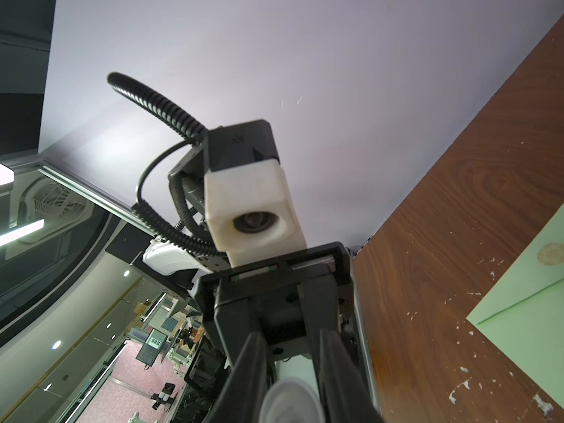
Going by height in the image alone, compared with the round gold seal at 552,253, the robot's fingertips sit lower.
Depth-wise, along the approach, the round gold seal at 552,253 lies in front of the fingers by 6.8 inches.
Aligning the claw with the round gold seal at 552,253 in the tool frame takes 12.9 inches to the right and 3.2 inches down.
